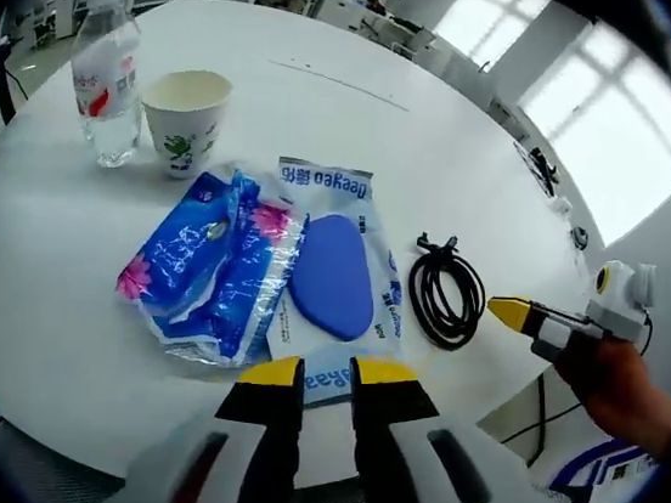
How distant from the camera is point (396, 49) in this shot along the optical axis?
2.295 m

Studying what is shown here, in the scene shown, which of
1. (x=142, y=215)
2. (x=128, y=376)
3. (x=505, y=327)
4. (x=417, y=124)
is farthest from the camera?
(x=417, y=124)

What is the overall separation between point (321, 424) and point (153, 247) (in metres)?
0.182

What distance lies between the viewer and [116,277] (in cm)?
13.9

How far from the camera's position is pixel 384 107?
17.26 inches

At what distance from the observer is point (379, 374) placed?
0.276ft

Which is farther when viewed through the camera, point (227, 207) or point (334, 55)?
point (334, 55)

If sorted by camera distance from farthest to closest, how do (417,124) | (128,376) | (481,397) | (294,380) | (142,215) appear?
(417,124)
(481,397)
(142,215)
(128,376)
(294,380)

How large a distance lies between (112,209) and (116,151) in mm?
53

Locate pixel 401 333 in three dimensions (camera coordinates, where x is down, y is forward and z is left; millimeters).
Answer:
(77, 228, -63)

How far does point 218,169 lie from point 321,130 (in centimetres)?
16.2

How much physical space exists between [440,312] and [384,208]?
13.4 cm

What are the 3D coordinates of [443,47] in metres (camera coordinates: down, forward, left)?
(-2.841, 2.521, -1.548)

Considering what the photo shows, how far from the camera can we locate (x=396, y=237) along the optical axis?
11.03 inches

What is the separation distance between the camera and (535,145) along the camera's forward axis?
1.800 metres

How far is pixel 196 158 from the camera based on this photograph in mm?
182

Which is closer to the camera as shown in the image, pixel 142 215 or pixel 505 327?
pixel 142 215

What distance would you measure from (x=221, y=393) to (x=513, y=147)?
4.800 ft

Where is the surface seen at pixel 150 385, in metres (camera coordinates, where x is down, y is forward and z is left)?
(0.092, 0.122, 0.124)

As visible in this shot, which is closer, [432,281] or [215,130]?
[215,130]

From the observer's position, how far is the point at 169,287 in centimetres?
14.7

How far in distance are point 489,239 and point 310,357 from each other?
36.6 centimetres

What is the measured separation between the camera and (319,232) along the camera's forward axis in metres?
0.223
